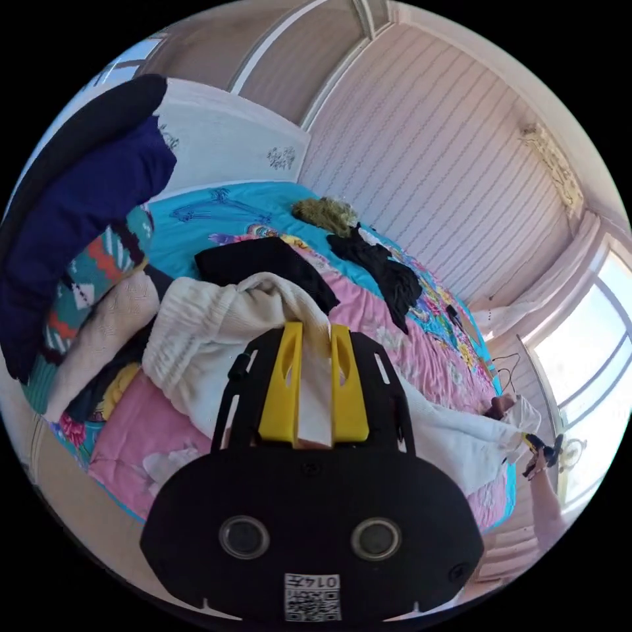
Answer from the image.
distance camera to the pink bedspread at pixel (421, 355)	30.0 inches
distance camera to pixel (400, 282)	43.8 inches
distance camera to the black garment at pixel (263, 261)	22.3 inches
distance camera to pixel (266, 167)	45.1 inches
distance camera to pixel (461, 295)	84.3 inches
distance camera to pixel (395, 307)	36.0 inches
